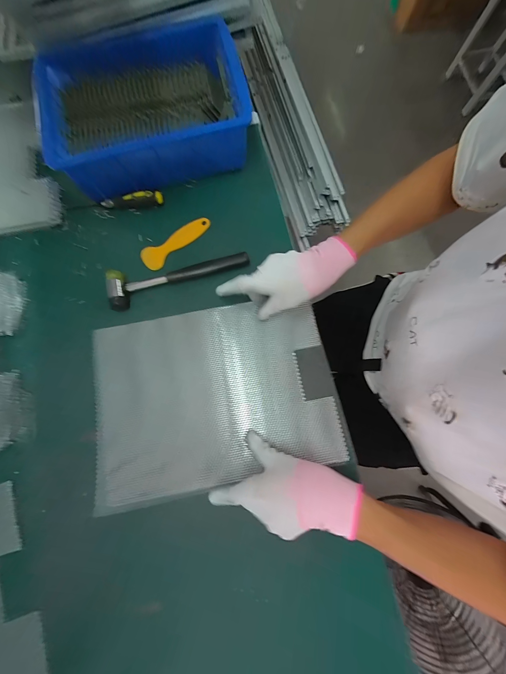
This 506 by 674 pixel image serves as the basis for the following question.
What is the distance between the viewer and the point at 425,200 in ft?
1.011

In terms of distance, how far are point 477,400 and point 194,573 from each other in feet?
2.263

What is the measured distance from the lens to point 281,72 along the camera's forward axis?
62.9cm

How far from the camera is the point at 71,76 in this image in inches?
15.56

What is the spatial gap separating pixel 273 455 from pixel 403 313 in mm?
250

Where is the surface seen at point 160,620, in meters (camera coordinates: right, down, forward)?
(-0.175, 0.536, 0.460)

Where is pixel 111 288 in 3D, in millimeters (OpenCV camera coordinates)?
(-211, -72, 364)

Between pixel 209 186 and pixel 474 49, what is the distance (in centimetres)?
178.1

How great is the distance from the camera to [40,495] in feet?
1.071

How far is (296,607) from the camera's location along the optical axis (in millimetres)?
560

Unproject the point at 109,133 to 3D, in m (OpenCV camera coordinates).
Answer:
(-0.222, -0.315, 0.378)

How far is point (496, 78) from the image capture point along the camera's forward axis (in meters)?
1.156

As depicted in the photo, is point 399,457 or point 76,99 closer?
point 76,99

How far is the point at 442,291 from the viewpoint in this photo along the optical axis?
0.247 m

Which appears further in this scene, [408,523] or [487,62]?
[487,62]

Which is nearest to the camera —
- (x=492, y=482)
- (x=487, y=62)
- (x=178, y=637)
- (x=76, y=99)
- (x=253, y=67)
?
(x=492, y=482)

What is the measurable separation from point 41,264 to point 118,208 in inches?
6.00

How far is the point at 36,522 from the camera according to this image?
1.043 ft

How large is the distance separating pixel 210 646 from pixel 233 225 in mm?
783

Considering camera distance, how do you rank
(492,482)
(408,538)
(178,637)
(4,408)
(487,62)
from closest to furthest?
(492,482), (408,538), (4,408), (178,637), (487,62)

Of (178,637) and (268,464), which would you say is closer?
(268,464)

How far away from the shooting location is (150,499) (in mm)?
305

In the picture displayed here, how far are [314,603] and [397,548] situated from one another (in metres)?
0.511
